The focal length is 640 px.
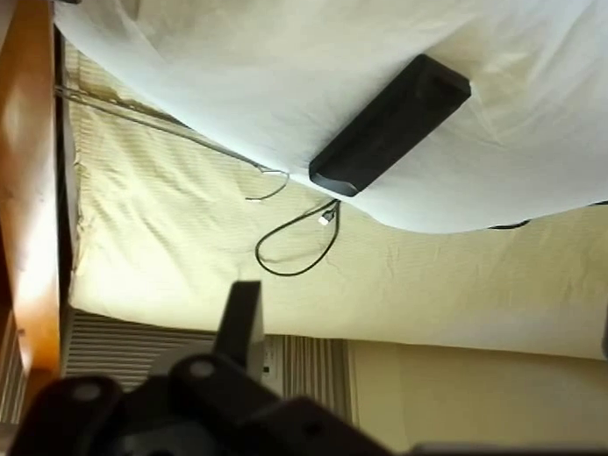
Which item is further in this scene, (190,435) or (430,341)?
(430,341)

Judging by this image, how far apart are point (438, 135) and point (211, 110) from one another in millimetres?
196

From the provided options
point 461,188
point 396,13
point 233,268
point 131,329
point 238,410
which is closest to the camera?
point 238,410

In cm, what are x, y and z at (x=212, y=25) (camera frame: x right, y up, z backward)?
(-6.4, 14.2, -45.3)

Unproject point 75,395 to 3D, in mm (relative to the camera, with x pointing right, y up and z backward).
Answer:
(-37, -27, -105)

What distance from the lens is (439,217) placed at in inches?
26.71

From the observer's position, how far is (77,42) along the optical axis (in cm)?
52.9

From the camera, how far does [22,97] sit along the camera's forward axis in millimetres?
624

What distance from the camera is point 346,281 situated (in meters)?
1.21

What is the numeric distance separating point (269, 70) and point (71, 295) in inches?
32.89

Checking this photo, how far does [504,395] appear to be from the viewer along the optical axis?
158.5cm

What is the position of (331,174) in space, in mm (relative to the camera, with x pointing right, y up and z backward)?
(25, 49, -587)

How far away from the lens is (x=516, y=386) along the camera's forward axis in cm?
160.5

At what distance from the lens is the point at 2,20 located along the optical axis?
0.41m

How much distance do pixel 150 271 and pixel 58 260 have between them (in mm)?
215

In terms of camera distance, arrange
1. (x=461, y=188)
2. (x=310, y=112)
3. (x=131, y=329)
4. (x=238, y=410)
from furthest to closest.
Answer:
1. (x=131, y=329)
2. (x=461, y=188)
3. (x=310, y=112)
4. (x=238, y=410)

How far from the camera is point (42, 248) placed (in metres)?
0.86

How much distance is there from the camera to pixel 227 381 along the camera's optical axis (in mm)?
111

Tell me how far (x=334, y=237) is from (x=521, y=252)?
356 millimetres

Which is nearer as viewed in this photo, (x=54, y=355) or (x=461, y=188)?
(x=461, y=188)

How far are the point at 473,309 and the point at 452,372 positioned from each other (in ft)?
0.93

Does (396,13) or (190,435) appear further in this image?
(396,13)

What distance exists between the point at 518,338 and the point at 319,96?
46.74 inches
